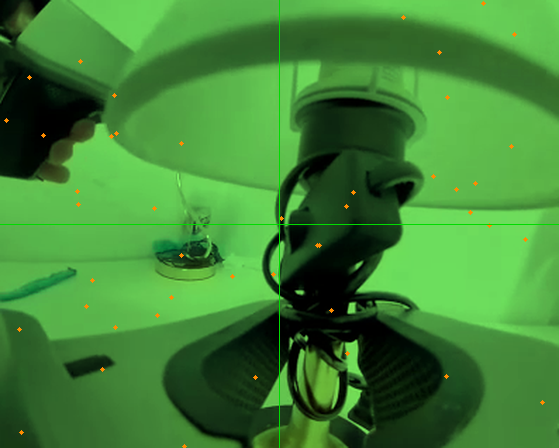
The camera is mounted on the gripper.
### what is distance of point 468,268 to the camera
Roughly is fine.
0.36 m

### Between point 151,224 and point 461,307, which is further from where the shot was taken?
point 151,224

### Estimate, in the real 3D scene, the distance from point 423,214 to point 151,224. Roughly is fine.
0.71 m

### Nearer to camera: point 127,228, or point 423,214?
point 423,214

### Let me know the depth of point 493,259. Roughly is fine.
0.32 m

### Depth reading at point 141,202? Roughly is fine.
0.55 m

